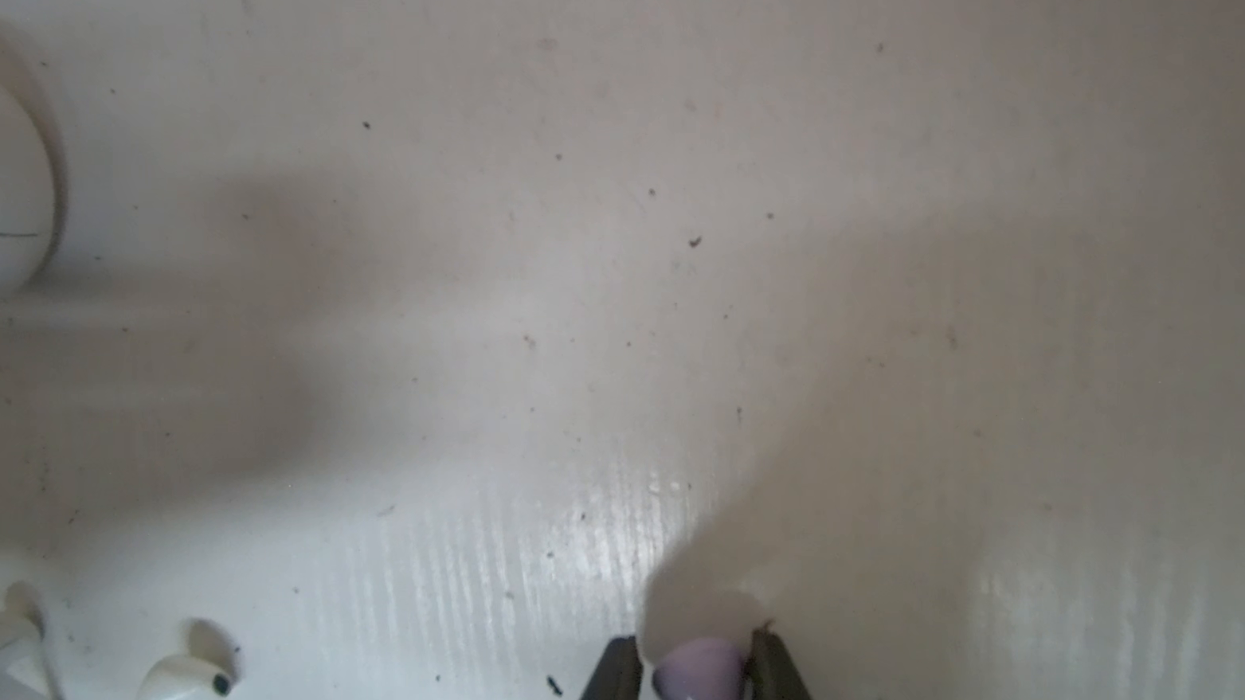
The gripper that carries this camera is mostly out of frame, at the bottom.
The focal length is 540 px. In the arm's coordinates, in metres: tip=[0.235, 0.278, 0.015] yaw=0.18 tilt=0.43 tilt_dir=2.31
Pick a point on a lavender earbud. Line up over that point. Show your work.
Lavender earbud: at (698, 678)
Spot straight below the gripper: (686, 664)
Error right in the image: about 0.002 m
Error up in the image: about -0.002 m
Image right, in the arm's axes = (cos(yaw), sin(yaw)) = (cos(0.18), sin(0.18)) = (0.984, 0.179)
Image up, in the arm's axes = (-sin(yaw), cos(yaw)) = (-0.179, 0.984)
Move = error right * image right + error up * image up = 0.002 * (0.984, 0.179) + (-0.002) * (-0.179, 0.984) = (0.002, -0.002) m
Goal = tip + move = (0.235, 0.278) + (0.002, -0.002) = (0.237, 0.276) m
Length of the move = sqrt(0.002^2 + (-0.002)^2) = 0.003 m
Lined up to begin with (within 0.02 m)? 0.003 < 0.02, so yes
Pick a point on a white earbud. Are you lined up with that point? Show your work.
White earbud: at (188, 685)
Spot straight below the gripper: (686, 664)
Error right in the image: about -0.114 m
Error up in the image: about -0.020 m
Image right, in the arm's axes = (cos(yaw), sin(yaw)) = (cos(0.18), sin(0.18)) = (0.984, 0.179)
Image up, in the arm's axes = (-sin(yaw), cos(yaw)) = (-0.179, 0.984)
Move = error right * image right + error up * image up = -0.114 * (0.984, 0.179) + (-0.020) * (-0.179, 0.984) = (-0.109, -0.040) m
Goal = tip + move = (0.235, 0.278) + (-0.109, -0.040) = (0.126, 0.238) m
Length of the move = sqrt((-0.109)^2 + (-0.040)^2) = 0.116 m
Lined up (within 0.02 m)? 0.116 >= 0.02, so no
